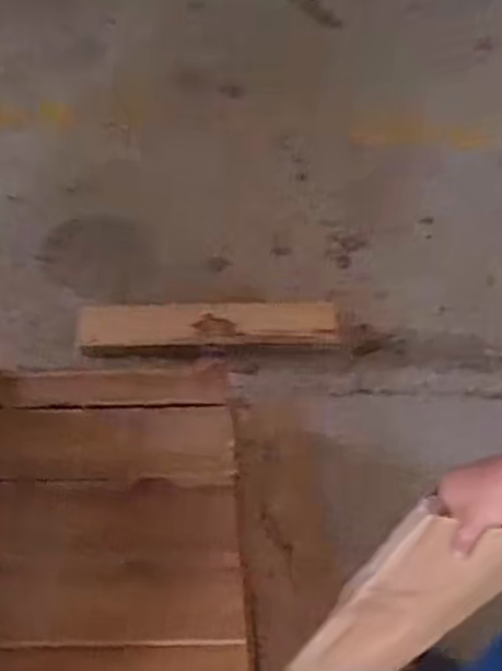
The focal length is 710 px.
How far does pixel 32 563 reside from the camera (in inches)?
43.89

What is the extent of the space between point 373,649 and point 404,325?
111.9 cm

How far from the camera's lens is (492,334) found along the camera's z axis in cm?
198.1

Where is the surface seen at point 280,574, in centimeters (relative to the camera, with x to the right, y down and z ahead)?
(5.5, 45.8, 131.9)

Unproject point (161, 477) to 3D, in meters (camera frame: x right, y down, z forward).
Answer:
(-0.167, 0.266, 1.277)

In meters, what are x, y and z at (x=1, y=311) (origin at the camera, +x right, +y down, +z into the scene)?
(-0.644, -0.057, 1.792)

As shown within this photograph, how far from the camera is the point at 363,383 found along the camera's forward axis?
178.2 cm

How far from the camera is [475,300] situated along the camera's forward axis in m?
1.996

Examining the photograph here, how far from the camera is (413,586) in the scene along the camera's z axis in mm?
821

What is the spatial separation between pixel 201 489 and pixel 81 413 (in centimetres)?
28.4

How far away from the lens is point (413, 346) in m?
1.914

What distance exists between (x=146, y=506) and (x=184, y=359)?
0.492 meters

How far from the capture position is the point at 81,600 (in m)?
1.100

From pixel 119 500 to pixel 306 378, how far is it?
0.633 m

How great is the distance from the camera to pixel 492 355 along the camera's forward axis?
198.3cm

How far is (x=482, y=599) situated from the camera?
82.8cm

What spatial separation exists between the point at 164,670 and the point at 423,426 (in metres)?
0.892

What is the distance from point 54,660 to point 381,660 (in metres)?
0.510
